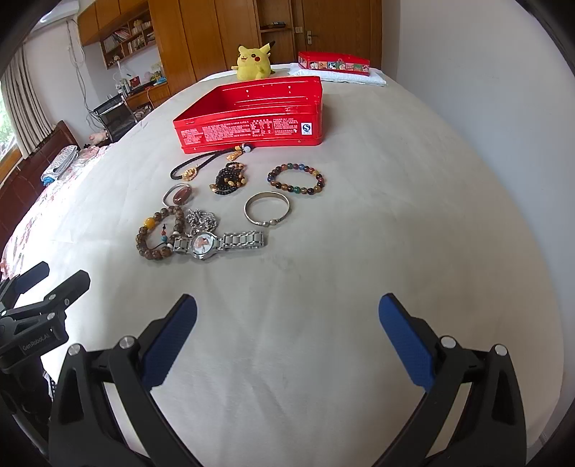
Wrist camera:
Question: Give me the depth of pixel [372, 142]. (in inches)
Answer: around 12.6 inches

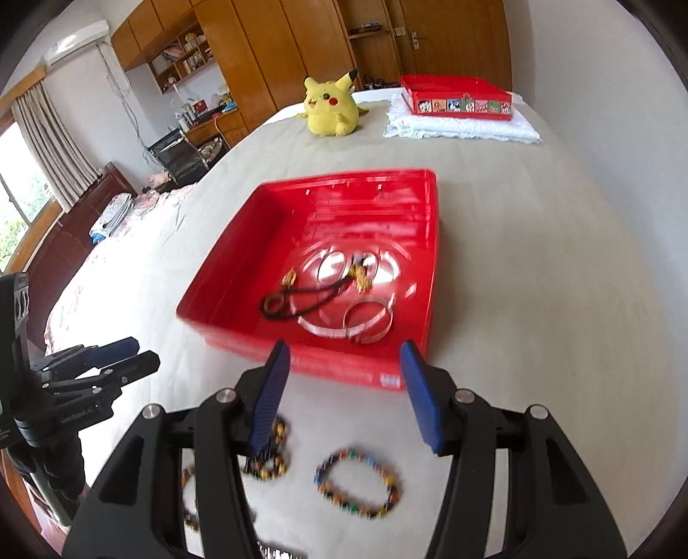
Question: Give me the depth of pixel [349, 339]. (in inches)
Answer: around 9.9 inches

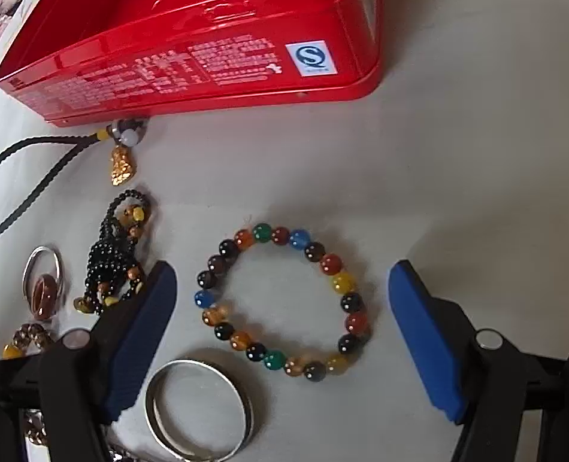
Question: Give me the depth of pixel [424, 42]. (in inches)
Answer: around 5.7 inches

